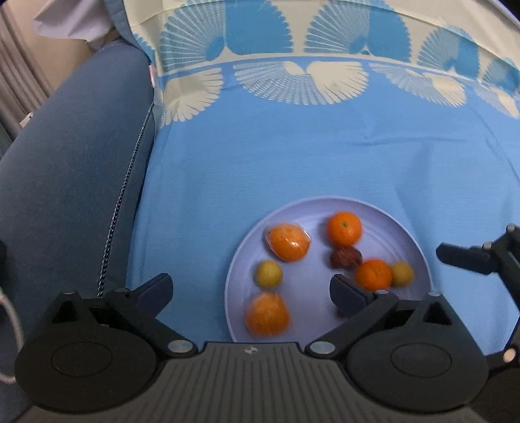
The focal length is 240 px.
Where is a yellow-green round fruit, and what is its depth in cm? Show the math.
Pixel: (269, 273)
Opposite edges: (255, 274), (282, 274)
Span in pixels = 282 − 255 = 27 px
Real span ≈ 2.5 cm
Depth = focal length × real span / span in pixels = 240 × 2.5 / 27 = 22.2 cm
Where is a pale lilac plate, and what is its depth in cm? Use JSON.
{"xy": [304, 287], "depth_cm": 22.0}
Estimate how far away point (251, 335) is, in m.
0.193
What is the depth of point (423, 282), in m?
0.188
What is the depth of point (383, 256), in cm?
22.0
